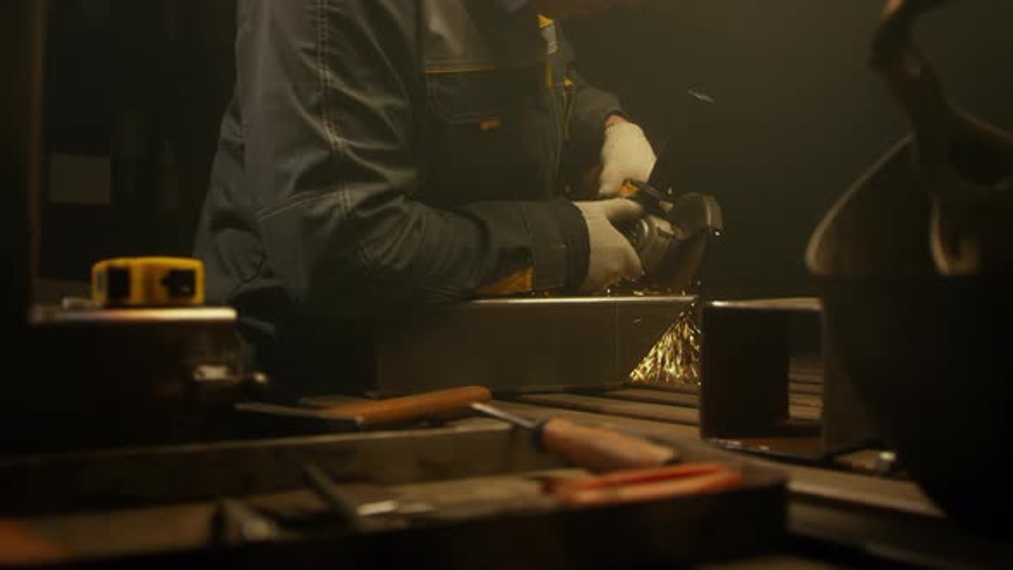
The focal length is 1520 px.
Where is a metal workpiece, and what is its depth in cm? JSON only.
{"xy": [524, 344], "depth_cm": 162.0}
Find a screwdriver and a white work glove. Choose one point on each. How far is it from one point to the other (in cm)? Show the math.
Screwdriver: at (588, 442), depth: about 114.8 cm
White work glove: at (610, 242), depth: about 172.7 cm
Gap across the image: about 17.6 cm
Depth gap = 172.7 - 114.8 = 57.9 cm
Distance = sqrt(gap across the image^2 + depth gap^2) = sqrt(17.6^2 + 57.9^2) = 60.5 cm
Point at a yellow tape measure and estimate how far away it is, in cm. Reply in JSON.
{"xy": [148, 282], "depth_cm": 117.6}
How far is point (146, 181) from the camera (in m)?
2.348
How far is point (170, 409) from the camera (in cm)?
116.8
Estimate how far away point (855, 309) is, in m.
1.056
